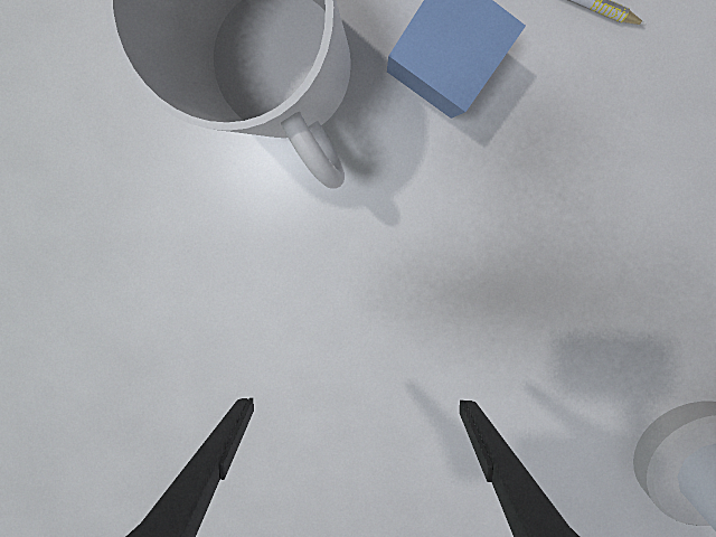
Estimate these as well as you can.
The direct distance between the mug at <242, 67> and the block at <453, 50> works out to 5 inches.
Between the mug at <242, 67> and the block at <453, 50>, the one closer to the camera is the block.
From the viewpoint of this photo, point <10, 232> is 12 inches away.
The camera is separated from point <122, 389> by 13 inches.
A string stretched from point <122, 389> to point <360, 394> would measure 7 inches.
